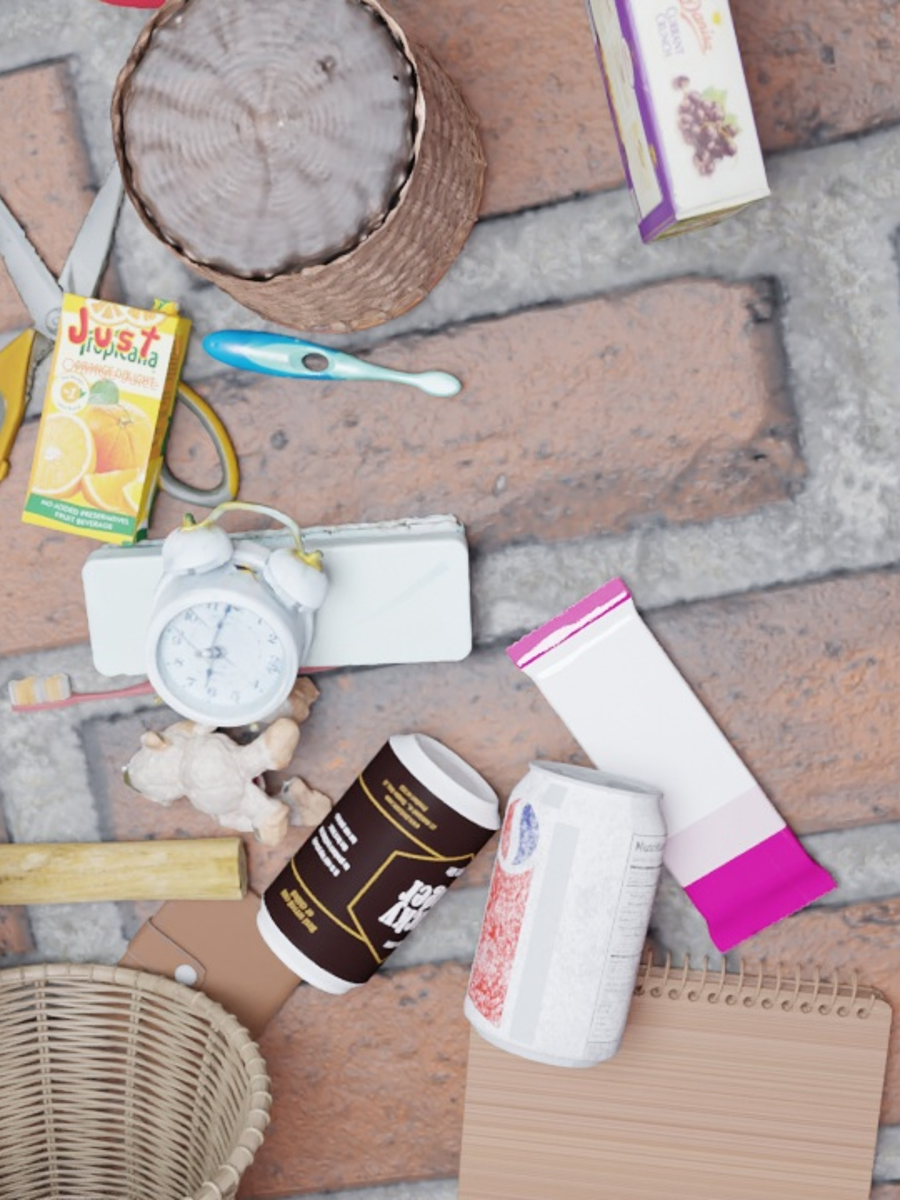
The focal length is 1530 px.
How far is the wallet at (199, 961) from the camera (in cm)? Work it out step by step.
Edge pixels: (157, 908), (298, 986)
Real size ≈ 8.9 cm
Size in pixels = √((298 − 157)² + (986 − 908)²) = 161 px
Distance from the camera = focal length × real size ÷ size in pixels = 1530 × 8.9 ÷ 161 = 84.6 cm
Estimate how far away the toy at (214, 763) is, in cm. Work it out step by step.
Edge pixels: (122, 771), (312, 705)
Real size ≈ 10.6 cm
Size in pixels = √((312 − 122)² + (771 − 705)²) = 201 px
Distance from the camera = focal length × real size ÷ size in pixels = 1530 × 10.6 ÷ 201 = 80.7 cm
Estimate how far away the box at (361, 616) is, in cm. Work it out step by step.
Edge pixels: (86, 618), (472, 584)
Real size ≈ 20.0 cm
Size in pixels = √((472 − 86)² + (618 − 584)²) = 387 px
Distance from the camera = focal length × real size ÷ size in pixels = 1530 × 20.0 ÷ 387 = 79.1 cm
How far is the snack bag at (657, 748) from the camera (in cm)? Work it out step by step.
Edge pixels: (563, 611), (780, 920)
Real size ≈ 19.5 cm
Size in pixels = √((780 − 563)² + (920 − 611)²) = 378 px
Distance from the camera = focal length × real size ÷ size in pixels = 1530 × 19.5 ÷ 378 = 78.9 cm
